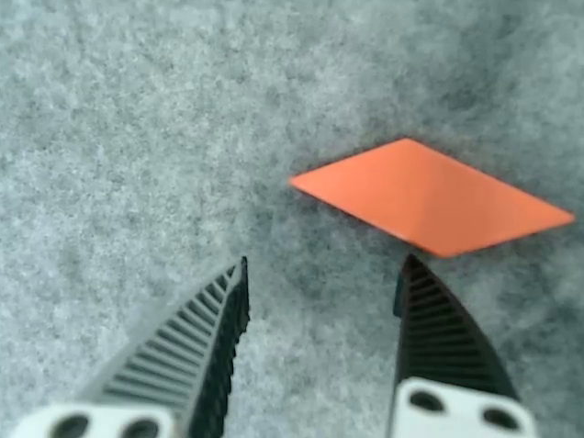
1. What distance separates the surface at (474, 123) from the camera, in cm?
~11.7 centimetres.
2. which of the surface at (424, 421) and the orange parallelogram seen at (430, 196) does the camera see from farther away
The orange parallelogram seen at (430, 196).
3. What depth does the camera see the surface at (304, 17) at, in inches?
~4.6 inches.
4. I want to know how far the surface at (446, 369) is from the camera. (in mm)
~83 millimetres.
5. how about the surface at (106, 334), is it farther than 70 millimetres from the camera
Yes.
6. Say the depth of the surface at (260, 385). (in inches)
~5.3 inches.
